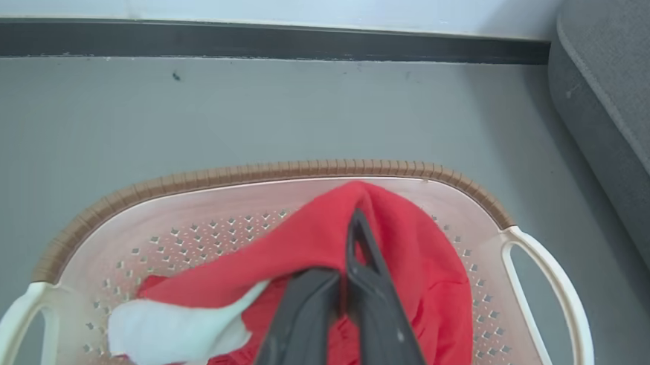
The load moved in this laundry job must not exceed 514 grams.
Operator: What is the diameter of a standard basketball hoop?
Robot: 18 inches (about 46 cm)
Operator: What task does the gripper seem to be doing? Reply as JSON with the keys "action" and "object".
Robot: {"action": "picking up or placing", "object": "red cloth"}
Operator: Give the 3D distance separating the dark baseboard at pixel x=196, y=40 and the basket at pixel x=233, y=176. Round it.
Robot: 29 centimeters
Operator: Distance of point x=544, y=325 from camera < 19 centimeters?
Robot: no
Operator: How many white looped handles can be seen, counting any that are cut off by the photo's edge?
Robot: There are two white looped handles in view.
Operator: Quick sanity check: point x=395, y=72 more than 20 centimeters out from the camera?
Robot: yes
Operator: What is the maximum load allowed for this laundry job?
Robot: The maximum load allowed is 514 grams.
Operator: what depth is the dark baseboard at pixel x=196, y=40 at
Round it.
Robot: 45 centimeters
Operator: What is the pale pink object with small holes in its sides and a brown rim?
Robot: A laundry basket
